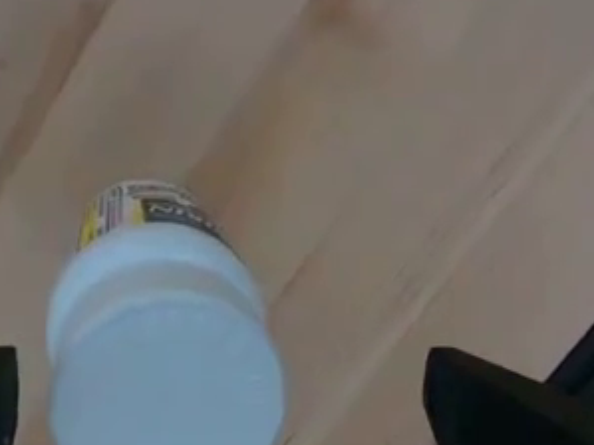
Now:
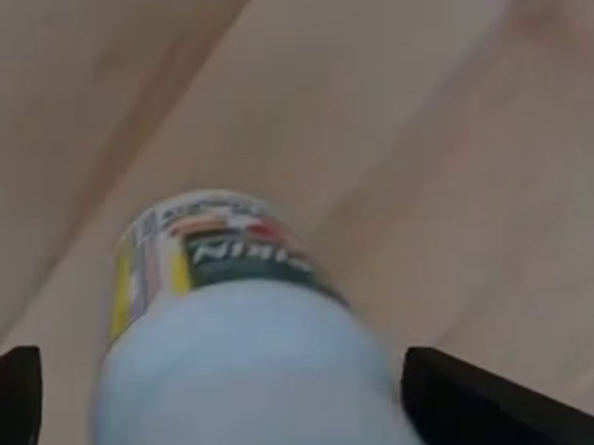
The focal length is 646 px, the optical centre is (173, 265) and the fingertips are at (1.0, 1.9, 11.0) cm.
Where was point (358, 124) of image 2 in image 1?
[208, 97]
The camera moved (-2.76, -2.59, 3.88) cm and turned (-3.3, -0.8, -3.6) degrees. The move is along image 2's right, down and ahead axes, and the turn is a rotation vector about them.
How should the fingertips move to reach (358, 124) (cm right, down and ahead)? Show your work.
In image 1: (208, 97)
Lens distortion: small
Without the rotation = (208, 97) rotated by (3.3, 0.8, 3.6) degrees = (230, 59)
Disparity in x = 230 − 358 = -128 px
Pixels from centre = 230 − 173 = 57 px
Depth = (focal length × move right − pixels from centre × move ahead) ÷ disparity = (646 × (-2.76) − 57 × 3.88) ÷ (-128) = (-1782.96 − 221.16) ÷ (-128) = -2004.12 ÷ (-128) = 15.7 cm
Right of the camera = (x − centre x) × depth ÷ focal length = (358 − 173) × 15.7 ÷ 646 = 4.5 cm
Down from the camera = (y − centre y) × depth ÷ focal length = (124 − 265) × 15.7 ÷ 646 = -3.4 cm
Offset = (right, down, depth) − fingertips = (4.5, -3.4, 15.7) − (1.0, 1.9, 11.0) = (3.5, -5.3, 4.7) cm
Between the fingers? no
